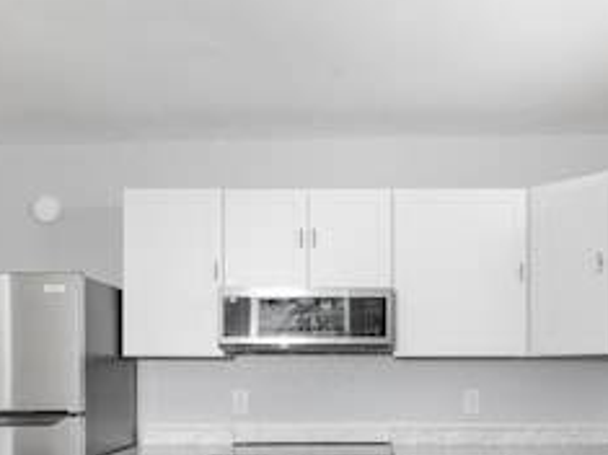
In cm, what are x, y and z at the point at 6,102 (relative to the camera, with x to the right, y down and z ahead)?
(-128, -52, 361)

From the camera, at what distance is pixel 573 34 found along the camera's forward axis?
283 centimetres

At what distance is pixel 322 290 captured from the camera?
3.44m

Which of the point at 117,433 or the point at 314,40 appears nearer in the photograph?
the point at 314,40

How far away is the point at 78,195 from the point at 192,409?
48.7 inches

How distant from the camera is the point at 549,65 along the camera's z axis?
10.2ft

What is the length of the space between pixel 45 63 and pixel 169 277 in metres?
1.00

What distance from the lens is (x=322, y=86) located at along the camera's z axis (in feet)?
11.0

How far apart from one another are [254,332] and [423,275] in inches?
31.3

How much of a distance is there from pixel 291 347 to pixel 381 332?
404mm

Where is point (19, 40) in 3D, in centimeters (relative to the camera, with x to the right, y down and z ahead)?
(-100, -64, 300)

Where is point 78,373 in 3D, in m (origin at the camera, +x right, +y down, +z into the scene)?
(-0.89, 0.60, 3.13)

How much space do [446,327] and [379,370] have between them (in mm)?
483

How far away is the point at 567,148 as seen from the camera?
3.95 m

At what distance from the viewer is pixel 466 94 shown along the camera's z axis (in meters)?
3.39

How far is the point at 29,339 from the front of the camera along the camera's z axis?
10.3 feet

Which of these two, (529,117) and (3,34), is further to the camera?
(529,117)

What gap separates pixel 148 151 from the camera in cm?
411

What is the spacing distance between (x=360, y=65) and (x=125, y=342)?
1.58 m

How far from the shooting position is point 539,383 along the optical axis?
3727 mm
